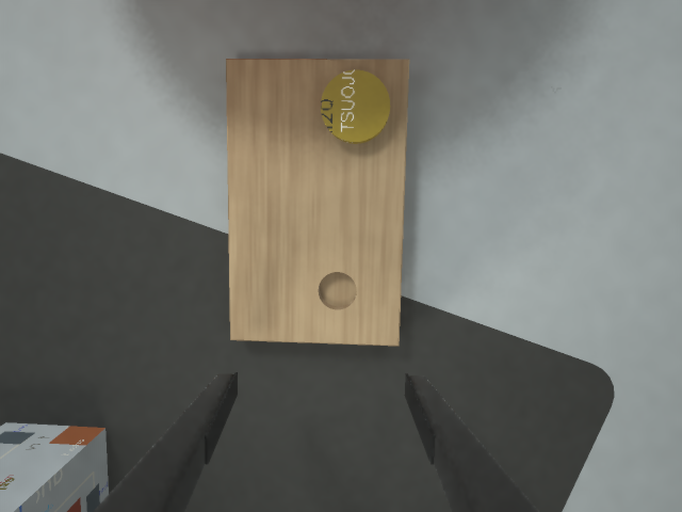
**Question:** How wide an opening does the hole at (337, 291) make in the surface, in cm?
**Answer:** 1.5 centimeters

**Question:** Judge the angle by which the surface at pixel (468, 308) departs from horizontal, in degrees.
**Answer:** 0°

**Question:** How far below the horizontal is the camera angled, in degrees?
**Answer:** 81°

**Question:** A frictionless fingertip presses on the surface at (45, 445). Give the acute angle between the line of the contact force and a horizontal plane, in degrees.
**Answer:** 0°

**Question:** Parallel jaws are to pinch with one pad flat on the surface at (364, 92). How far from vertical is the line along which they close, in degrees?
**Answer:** 0°

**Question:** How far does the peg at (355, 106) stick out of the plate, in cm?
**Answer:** 0.7 centimeters

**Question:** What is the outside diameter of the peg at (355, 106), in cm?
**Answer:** 2.5 centimeters

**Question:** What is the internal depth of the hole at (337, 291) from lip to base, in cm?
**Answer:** 0.5 centimeters

